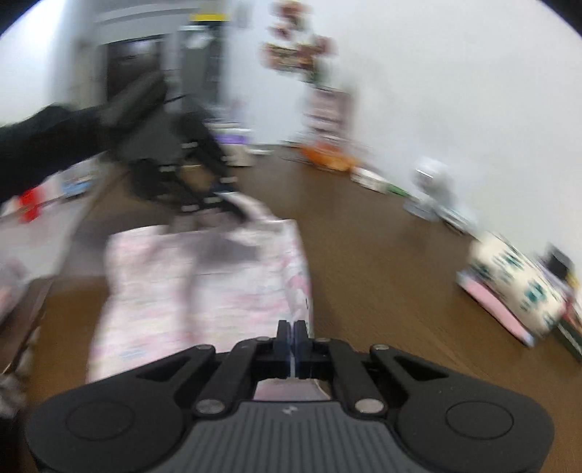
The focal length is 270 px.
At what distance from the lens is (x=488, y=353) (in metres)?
0.259

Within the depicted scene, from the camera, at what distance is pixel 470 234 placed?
0.523 m

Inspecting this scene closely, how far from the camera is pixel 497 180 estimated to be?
0.433 meters

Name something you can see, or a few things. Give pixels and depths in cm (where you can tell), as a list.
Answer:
- brown counter (382, 276): 36.8 cm
- pink floral garment (204, 284)

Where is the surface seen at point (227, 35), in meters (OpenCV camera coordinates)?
(-0.658, -2.267, 1.942)

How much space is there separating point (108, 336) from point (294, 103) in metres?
1.268

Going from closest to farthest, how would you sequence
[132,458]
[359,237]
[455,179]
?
[132,458]
[359,237]
[455,179]

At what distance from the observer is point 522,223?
0.395 metres

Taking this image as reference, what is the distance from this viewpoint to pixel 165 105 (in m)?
0.241

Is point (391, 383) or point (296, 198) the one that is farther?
point (296, 198)

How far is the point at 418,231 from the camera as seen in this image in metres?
0.498

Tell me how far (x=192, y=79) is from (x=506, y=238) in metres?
3.049

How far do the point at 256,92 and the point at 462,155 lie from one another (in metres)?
1.507

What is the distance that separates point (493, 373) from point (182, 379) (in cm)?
33.0

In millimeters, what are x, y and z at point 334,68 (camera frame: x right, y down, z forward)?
(156, -734, 827)

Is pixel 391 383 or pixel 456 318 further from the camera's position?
pixel 456 318

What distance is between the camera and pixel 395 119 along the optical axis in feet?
2.162

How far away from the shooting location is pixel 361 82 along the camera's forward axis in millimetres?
732
